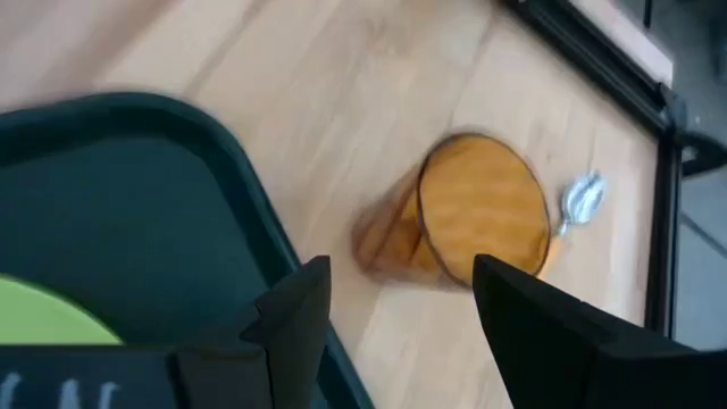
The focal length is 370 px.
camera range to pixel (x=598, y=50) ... 44.7 centimeters
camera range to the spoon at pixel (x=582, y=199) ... 36.4 centimeters
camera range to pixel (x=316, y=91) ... 29.0 centimeters
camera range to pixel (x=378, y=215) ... 22.1 centimeters
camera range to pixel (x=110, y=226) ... 20.9 centimeters
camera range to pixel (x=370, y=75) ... 31.5 centimeters
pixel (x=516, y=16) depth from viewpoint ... 41.9 centimeters
